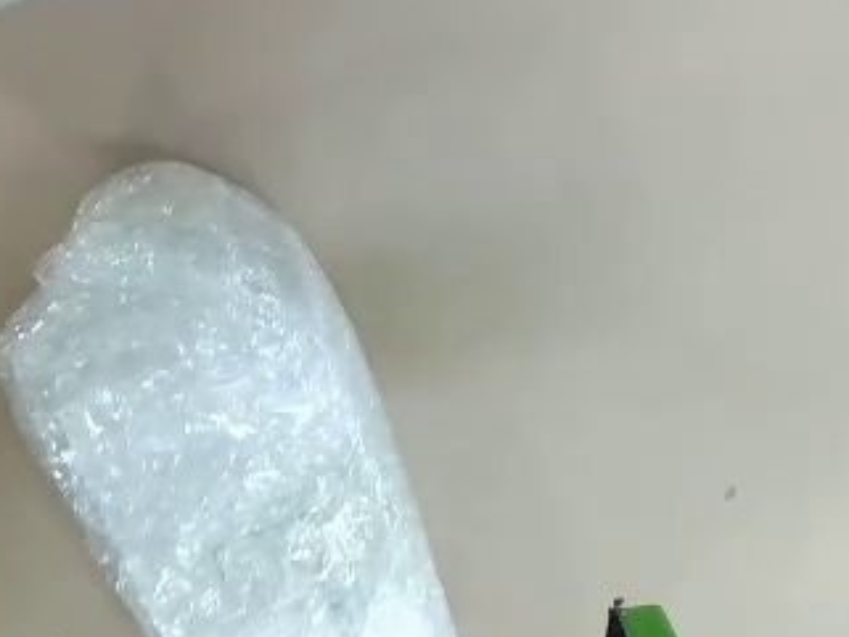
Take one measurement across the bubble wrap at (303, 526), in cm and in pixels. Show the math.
True size ~ 5.4 cm
Edges: (141, 623), (401, 469)
Size in pixels = sqrt((401 - 141)**2 + (623 - 469)**2) = 302 px
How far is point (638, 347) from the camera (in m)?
0.242
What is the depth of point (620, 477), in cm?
25.6
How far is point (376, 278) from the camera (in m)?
0.227
